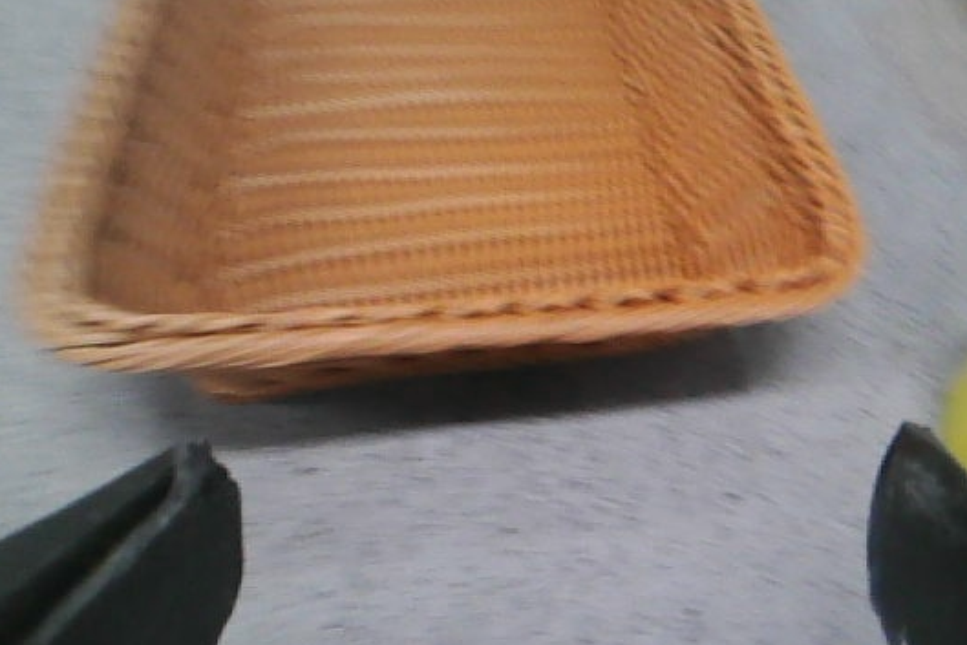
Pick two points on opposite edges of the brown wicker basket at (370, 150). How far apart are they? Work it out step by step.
Physical size ≈ 23.9 cm
Edge pixels: (61, 160), (834, 160)
Size in the image = 834 - 61 = 773 px
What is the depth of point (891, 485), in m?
0.098
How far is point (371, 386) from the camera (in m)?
0.302
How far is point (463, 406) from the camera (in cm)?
30.0
